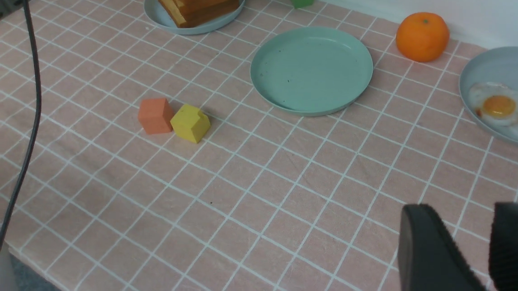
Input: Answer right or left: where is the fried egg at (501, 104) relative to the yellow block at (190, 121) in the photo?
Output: Right.
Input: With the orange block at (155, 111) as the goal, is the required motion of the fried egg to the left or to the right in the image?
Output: Left.
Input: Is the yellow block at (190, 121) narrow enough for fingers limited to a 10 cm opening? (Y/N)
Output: Y.
